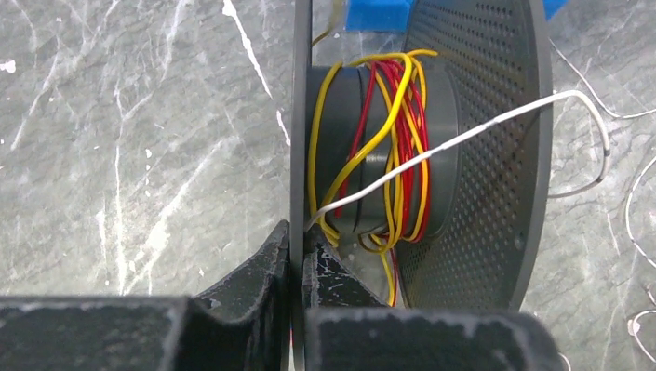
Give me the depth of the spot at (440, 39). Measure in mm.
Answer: Its depth is about 182 mm.
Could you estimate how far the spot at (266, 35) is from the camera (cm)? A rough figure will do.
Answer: The spot at (266, 35) sits about 32 cm away.
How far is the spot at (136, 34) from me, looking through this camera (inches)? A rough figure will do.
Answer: About 12 in.
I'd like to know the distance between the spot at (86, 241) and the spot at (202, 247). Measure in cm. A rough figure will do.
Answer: Roughly 8 cm.
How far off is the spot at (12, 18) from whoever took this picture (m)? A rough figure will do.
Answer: Roughly 0.32 m from the viewpoint.
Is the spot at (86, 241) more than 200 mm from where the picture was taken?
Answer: Yes.
